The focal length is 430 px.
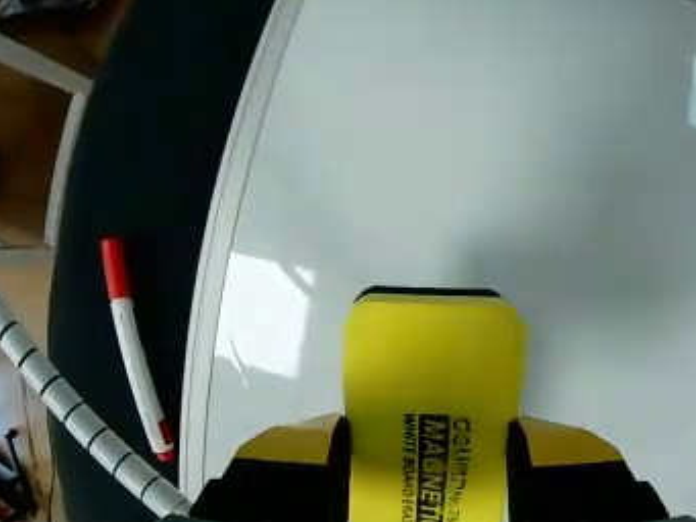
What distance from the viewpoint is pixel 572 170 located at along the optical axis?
0.665 ft

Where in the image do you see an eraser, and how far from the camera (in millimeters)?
(433,441), 103 millimeters

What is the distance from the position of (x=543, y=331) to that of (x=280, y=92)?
19.4cm

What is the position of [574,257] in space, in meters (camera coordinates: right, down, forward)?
(0.119, -0.001, 0.205)

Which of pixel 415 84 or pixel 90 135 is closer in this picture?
pixel 415 84

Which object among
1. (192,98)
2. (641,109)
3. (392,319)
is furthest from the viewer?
(192,98)

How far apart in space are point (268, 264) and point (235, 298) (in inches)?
1.10

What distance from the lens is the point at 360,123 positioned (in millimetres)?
219

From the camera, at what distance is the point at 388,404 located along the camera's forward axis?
0.342 feet

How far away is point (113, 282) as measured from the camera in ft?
0.79

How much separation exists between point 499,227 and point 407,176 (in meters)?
0.05

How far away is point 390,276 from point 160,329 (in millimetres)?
147

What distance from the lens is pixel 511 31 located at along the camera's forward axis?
20.4 cm

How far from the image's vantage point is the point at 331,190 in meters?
0.22

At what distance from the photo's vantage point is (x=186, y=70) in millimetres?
240

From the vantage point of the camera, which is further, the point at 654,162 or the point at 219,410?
the point at 219,410

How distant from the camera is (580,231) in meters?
0.20

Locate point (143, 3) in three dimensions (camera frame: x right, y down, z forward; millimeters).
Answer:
(-159, -180, 247)
